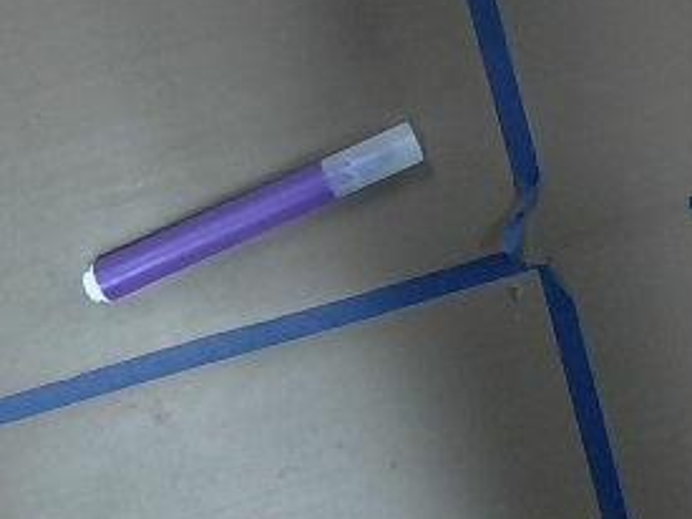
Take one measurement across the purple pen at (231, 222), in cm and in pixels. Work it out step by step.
Actual size ≈ 13.3 cm
Edge pixels: (84, 289), (417, 139)
Size in the image = √((417 - 84)² + (289 - 139)²) = 365 px
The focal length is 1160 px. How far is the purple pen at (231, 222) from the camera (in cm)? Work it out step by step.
Depth = focal length · actual size / size in the image = 1160 · 13.3 / 365 = 42.3 cm
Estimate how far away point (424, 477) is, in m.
0.452
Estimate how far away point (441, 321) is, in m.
0.442
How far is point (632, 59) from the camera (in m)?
0.427
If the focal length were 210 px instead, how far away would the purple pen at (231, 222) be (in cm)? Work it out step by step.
Depth = focal length · actual size / size in the image = 210 · 13.3 / 365 = 7.7 cm
